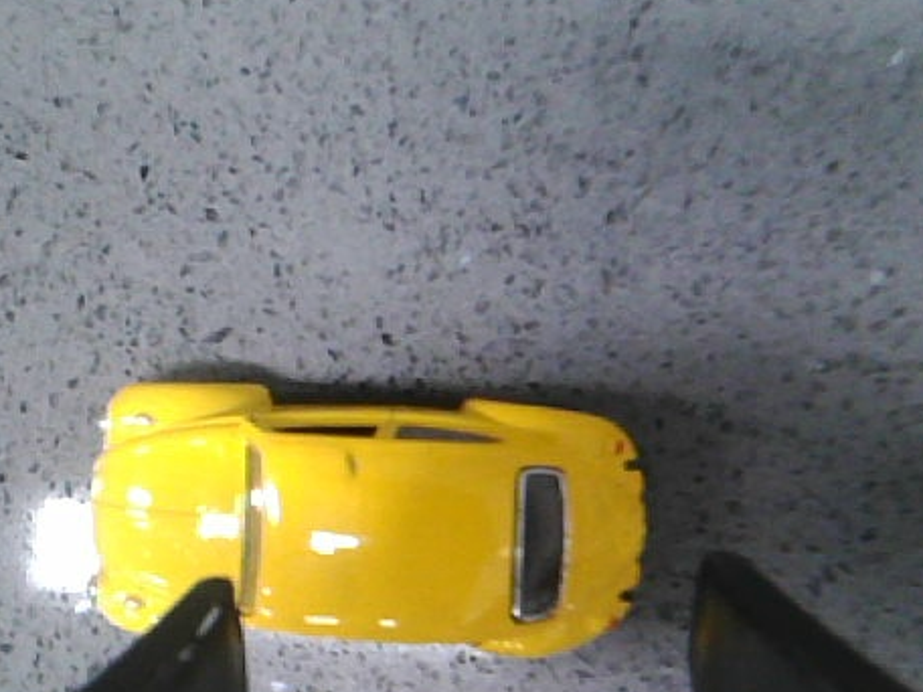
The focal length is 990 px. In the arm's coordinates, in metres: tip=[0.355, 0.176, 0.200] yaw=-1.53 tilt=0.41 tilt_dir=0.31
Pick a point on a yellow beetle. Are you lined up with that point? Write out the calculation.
Yellow beetle: pixel (480, 523)
Going straight down, the gripper lands at: (519, 567)
Error right in the picture ≈ -0.006 m
Error up in the picture ≈ 0.007 m
Picture right, in the arm's axes = (cos(yaw), sin(yaw)) = (cos(-1.53), sin(-1.53)) = (0.041, -0.999)
Picture up, in the arm's axes = (-sin(yaw), cos(yaw)) = (0.999, 0.041)
Move = error right · picture right + error up · picture up = -0.006 · (0.041, -0.999) + 0.007 · (0.999, 0.041) = (0.007, 0.006) m
Target = tip + move = (0.355, 0.176) + (0.007, 0.006) = (0.362, 0.182) m
Distance to move = √(0.007² + 0.006²) = 0.009 m
Lined up (within 0.02 m)? 0.009 < 0.02, so yes
